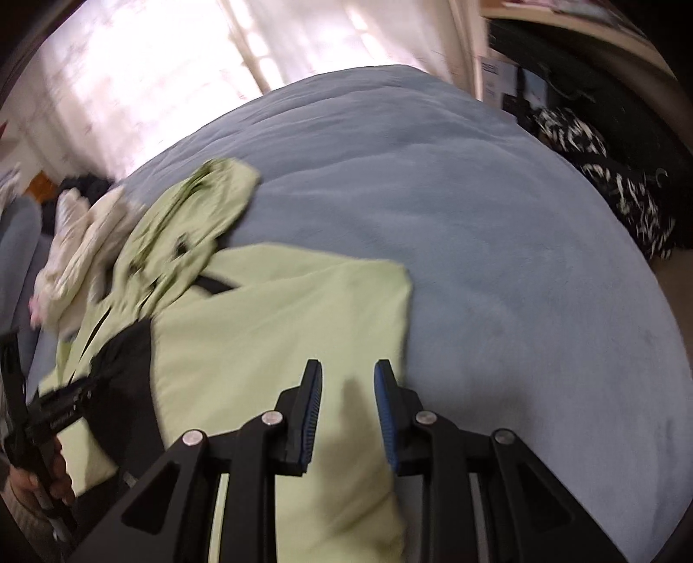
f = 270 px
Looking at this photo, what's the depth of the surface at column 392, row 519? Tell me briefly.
0.109 meters or so.
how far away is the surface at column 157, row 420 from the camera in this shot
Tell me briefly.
About 0.182 meters from the camera.
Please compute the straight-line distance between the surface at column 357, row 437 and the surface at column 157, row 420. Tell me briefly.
Roughly 0.193 meters.
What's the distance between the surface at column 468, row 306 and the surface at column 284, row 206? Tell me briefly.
I get 0.229 meters.
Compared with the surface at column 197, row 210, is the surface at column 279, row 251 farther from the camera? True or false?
false
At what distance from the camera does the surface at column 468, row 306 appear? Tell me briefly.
0.175 meters from the camera.
